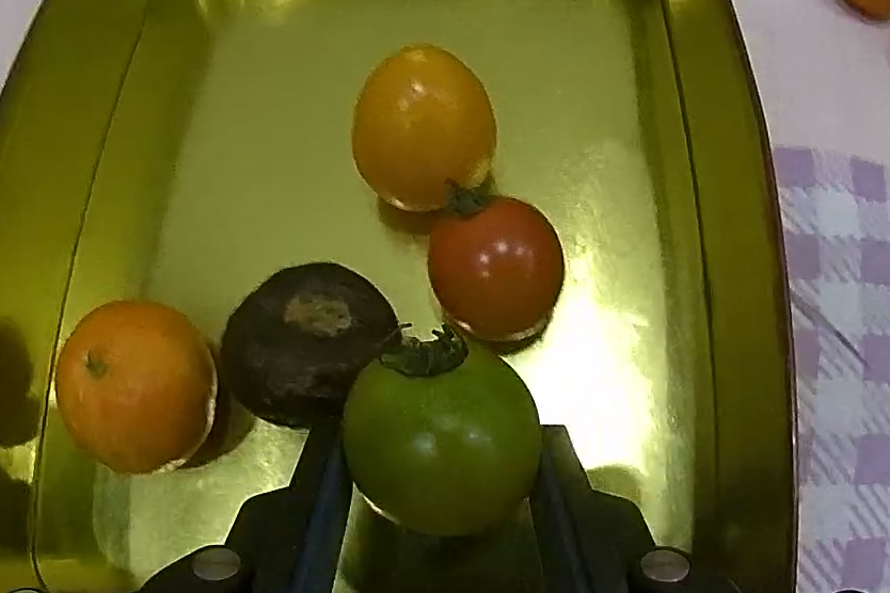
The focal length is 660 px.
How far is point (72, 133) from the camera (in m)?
0.167
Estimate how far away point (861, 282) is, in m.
0.149
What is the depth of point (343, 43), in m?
0.189
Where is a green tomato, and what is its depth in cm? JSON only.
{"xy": [439, 451], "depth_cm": 9.9}
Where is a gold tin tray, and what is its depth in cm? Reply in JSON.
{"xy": [710, 142], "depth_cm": 14.5}
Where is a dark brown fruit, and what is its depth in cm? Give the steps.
Location: (308, 343)
Edge pixels: (251, 412), (354, 272)
Size in pixels = sqrt((354 - 251)**2 + (412 - 272)**2) = 174 px
Actual size ~ 3.7 cm
Depth = focal length * actual size / size in pixels = 660 * 3.7 / 174 = 14.0 cm
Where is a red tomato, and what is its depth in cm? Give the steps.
Location: (496, 266)
Edge pixels: (475, 214), (526, 339)
Size in pixels = sqrt((526 - 475)**2 + (339 - 214)**2) = 135 px
Actual size ~ 2.9 cm
Depth = focal length * actual size / size in pixels = 660 * 2.9 / 135 = 14.2 cm
